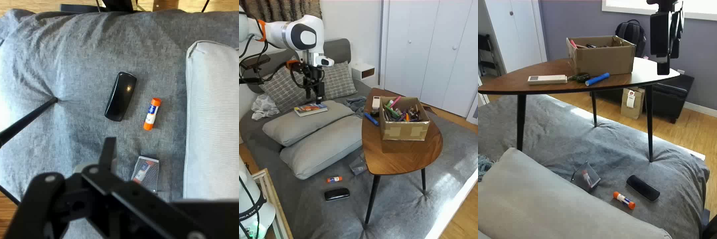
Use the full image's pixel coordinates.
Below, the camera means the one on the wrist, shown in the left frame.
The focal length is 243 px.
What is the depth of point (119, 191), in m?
0.093
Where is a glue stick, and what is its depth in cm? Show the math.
Location: (152, 114)
Edge pixels: (146, 130), (157, 97)
Apparent size = √((157 − 146)² + (130 − 97)²) = 35 px
True size ≈ 10.8 cm
Depth = focal length × true size / apparent size = 243 × 10.8 / 35 = 75.0 cm
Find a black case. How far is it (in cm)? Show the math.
Location: (120, 96)
Edge pixels: (111, 120), (129, 73)
Apparent size = √((129 − 111)² + (120 − 73)²) = 50 px
True size ≈ 15.9 cm
Depth = focal length × true size / apparent size = 243 × 15.9 / 50 = 77.3 cm
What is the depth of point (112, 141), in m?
0.151
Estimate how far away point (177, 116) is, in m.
0.774
